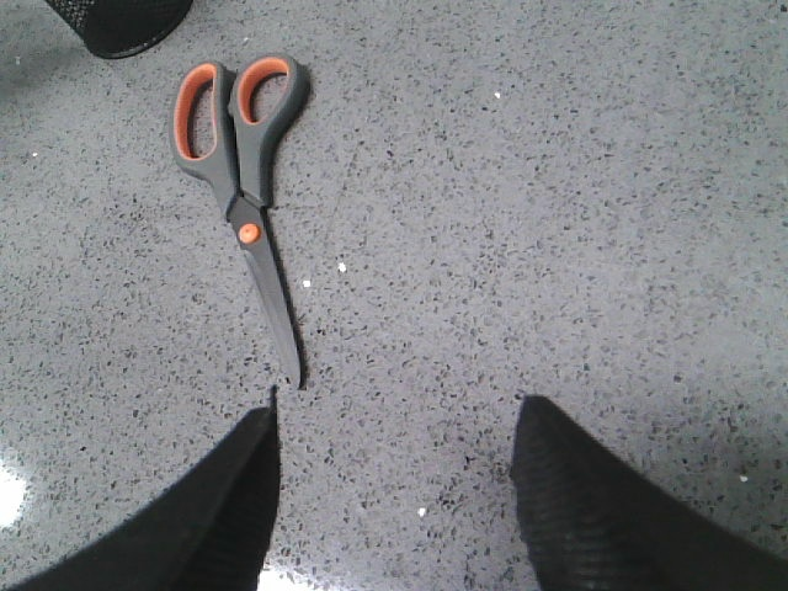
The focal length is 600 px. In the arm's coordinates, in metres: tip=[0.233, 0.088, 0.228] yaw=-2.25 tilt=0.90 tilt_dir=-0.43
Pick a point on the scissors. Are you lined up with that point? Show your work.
Scissors: pixel (239, 160)
Where the gripper would land if lowered vertically: (501, 517)
Error right in the picture ≈ -0.109 m
Error up in the picture ≈ 0.174 m
Picture right, in the arm's axes = (cos(yaw), sin(yaw)) = (cos(-2.25), sin(-2.25)) = (-0.628, -0.778)
Picture up, in the arm's axes = (-sin(yaw), cos(yaw)) = (0.778, -0.628)
Move = error right × picture right + error up × picture up = -0.109 × (-0.628, -0.778) + 0.174 × (0.778, -0.628) = (0.204, -0.024) m
Target = tip + move = (0.233, 0.088) + (0.204, -0.024) = (0.437, 0.064) m
Length of the move = √(0.204² + (-0.024)²) = 0.205 m
Lined up (within 0.02 m)? 0.205 ≥ 0.02, so no
